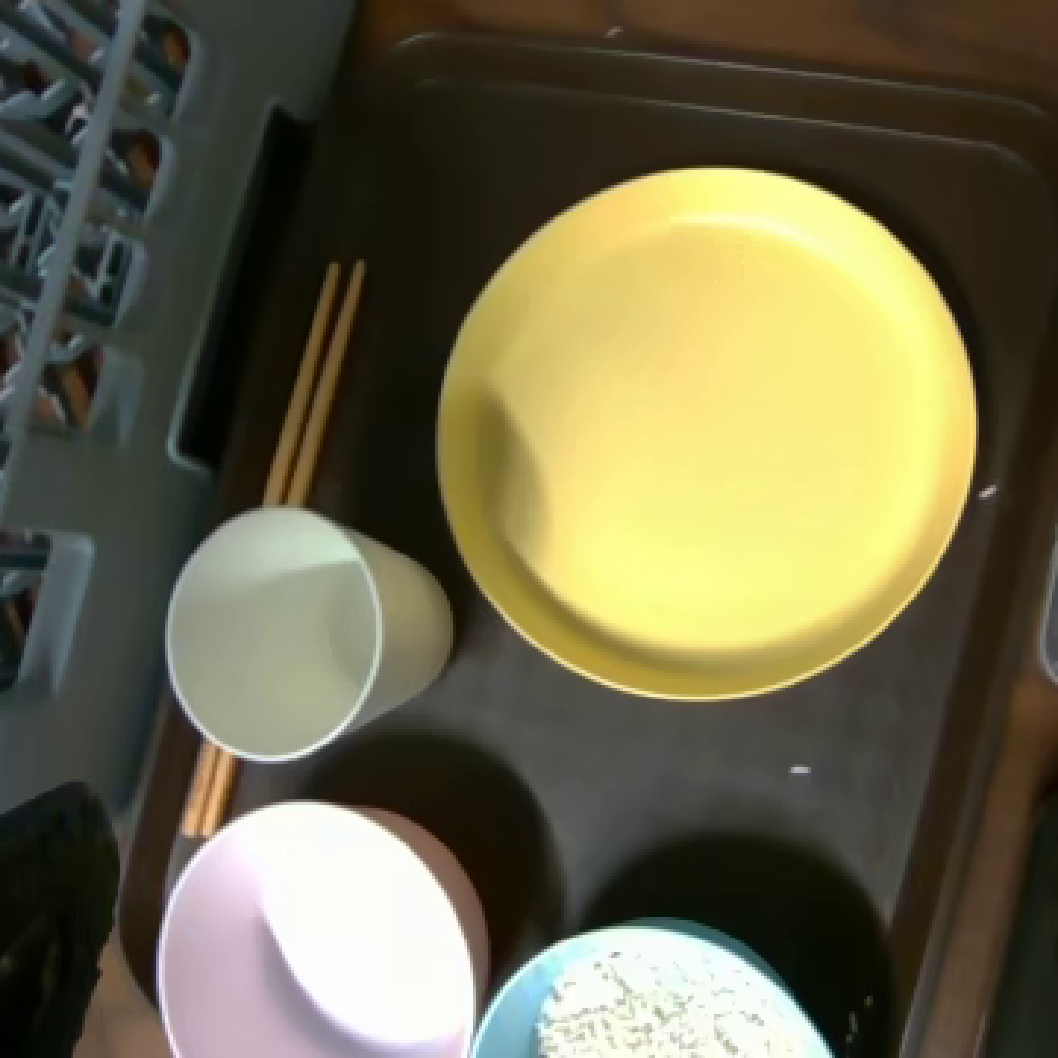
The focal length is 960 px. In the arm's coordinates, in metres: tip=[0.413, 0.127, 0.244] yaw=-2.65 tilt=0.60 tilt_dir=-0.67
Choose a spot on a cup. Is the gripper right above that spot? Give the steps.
Cup: pixel (312, 615)
Spot straight below the gripper: (756, 708)
Error right in the picture ≈ -0.158 m
Error up in the picture ≈ 0.030 m
Picture right, in the arm's axes = (cos(yaw), sin(yaw)) = (cos(-2.65), sin(-2.65)) = (-0.882, -0.472)
Picture up, in the arm's axes = (-sin(yaw), cos(yaw)) = (0.472, -0.882)
Move = error right × picture right + error up × picture up = -0.158 × (-0.882, -0.472) + 0.030 × (0.472, -0.882) = (0.154, 0.048) m
Goal = tip + move = (0.413, 0.127) + (0.154, 0.048) = (0.567, 0.175) m
Distance to move = √(0.154² + 0.048²) = 0.161 m
Lined up (within 0.02 m)? 0.161 ≥ 0.02, so no
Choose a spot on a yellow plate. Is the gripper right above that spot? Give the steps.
Yellow plate: pixel (709, 395)
Spot straight below the gripper: (756, 708)
Error right in the picture ≈ -0.015 m
Error up in the picture ≈ 0.111 m
Picture right, in the arm's axes = (cos(yaw), sin(yaw)) = (cos(-2.65), sin(-2.65)) = (-0.882, -0.472)
Picture up, in the arm's axes = (-sin(yaw), cos(yaw)) = (0.472, -0.882)
Move = error right × picture right + error up × picture up = -0.015 × (-0.882, -0.472) + 0.111 × (0.472, -0.882) = (0.066, -0.091) m
Goal = tip + move = (0.413, 0.127) + (0.066, -0.091) = (0.479, 0.036) m
Distance to move = √(0.066² + (-0.091)²) = 0.112 m
Lined up (within 0.02 m)? 0.112 ≥ 0.02, so no
